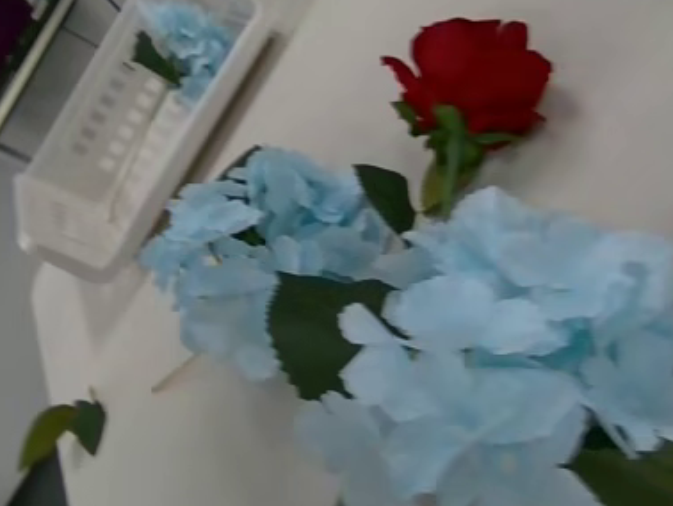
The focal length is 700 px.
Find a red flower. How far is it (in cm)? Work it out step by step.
Location: (492, 77)
Edges: (395, 74), (548, 77)
Apparent span = √((548 − 395)² + (77 − 74)²) = 153 px
Physical span ≈ 8.2 cm
Depth = focal length × physical span / apparent span = 700 × 8.2 / 153 = 37.5 cm
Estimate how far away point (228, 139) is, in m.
0.737
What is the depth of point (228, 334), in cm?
42.5
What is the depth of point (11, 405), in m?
2.659
